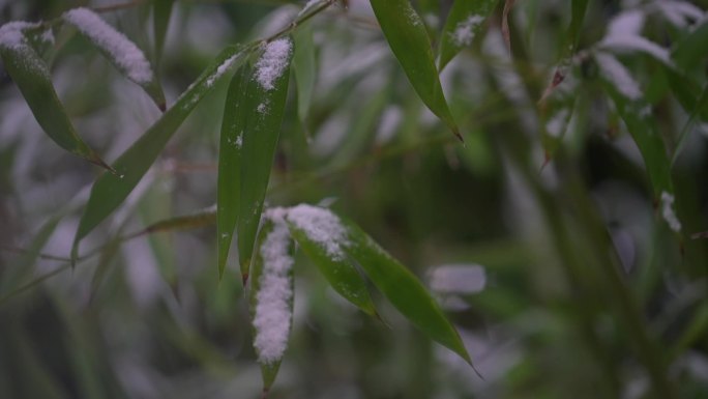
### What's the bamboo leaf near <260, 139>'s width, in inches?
Roughly 0.5 in

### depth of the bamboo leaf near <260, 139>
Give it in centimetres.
Roughly 46.4 cm

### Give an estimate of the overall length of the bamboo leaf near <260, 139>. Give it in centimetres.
Roughly 9.0 cm

